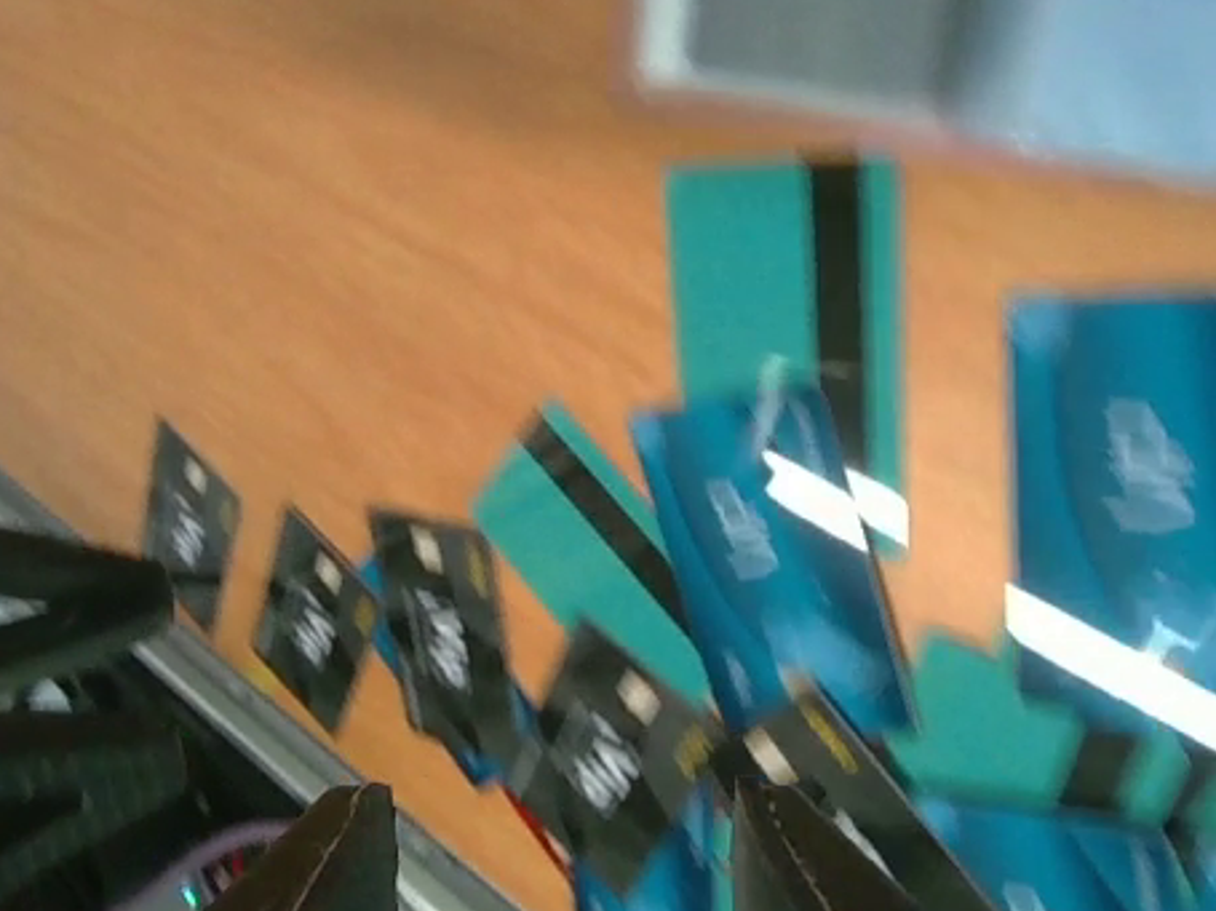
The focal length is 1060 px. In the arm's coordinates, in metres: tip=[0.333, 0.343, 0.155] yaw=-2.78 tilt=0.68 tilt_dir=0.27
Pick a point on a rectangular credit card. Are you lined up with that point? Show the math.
Rectangular credit card: pixel (436, 567)
Spot straight below the gripper: (1040, 421)
Error right in the image ≈ -0.166 m
Error up in the image ≈ -0.087 m
Image right, in the arm's axes = (cos(yaw), sin(yaw)) = (cos(-2.78), sin(-2.78)) = (-0.935, -0.354)
Image up, in the arm's axes = (-sin(yaw), cos(yaw)) = (0.354, -0.935)
Move = error right × image right + error up × image up = -0.166 × (-0.935, -0.354) + (-0.087) × (0.354, -0.935) = (0.124, 0.140) m
Goal = tip + move = (0.333, 0.343) + (0.124, 0.140) = (0.457, 0.483) m
Length of the move = √(0.124² + 0.140²) = 0.187 m
Lined up (within 0.02 m)? 0.187 ≥ 0.02, so no
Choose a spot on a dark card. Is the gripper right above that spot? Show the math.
Dark card: pixel (316, 610)
Spot straight below the gripper: (1040, 421)
Error right in the image ≈ -0.230 m
Error up in the image ≈ -0.126 m
Image right, in the arm's axes = (cos(yaw), sin(yaw)) = (cos(-2.78), sin(-2.78)) = (-0.935, -0.354)
Image up, in the arm's axes = (-sin(yaw), cos(yaw)) = (0.354, -0.935)
Move = error right × image right + error up × image up = -0.230 × (-0.935, -0.354) + (-0.126) × (0.354, -0.935) = (0.170, 0.199) m
Goal = tip + move = (0.333, 0.343) + (0.170, 0.199) = (0.503, 0.542) m
Length of the move = √(0.170² + 0.199²) = 0.262 m
Lined up (within 0.02 m)? 0.262 ≥ 0.02, so no
